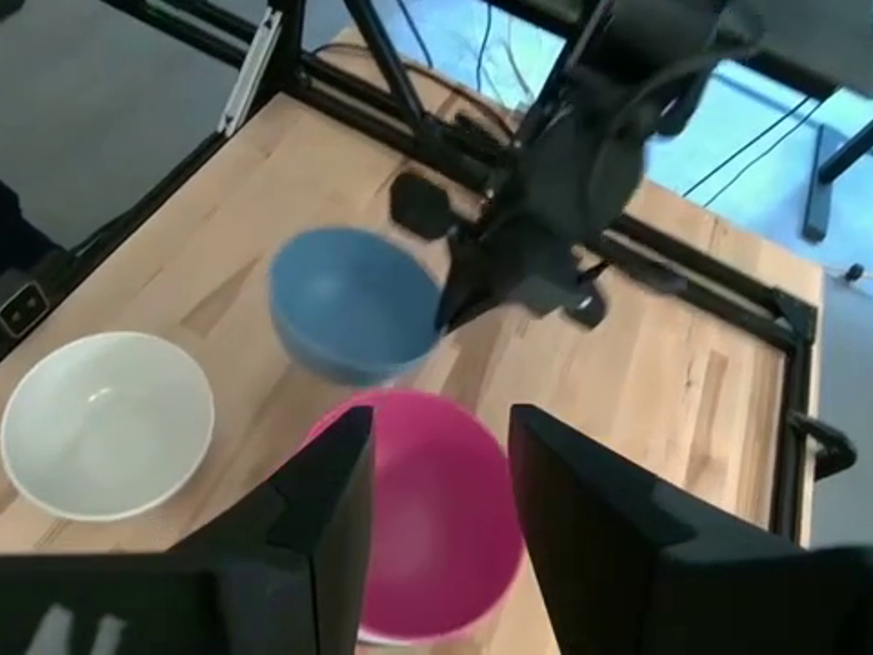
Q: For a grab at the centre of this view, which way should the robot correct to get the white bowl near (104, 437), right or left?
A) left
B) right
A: A
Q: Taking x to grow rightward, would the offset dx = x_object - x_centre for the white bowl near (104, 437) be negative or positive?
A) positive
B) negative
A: B
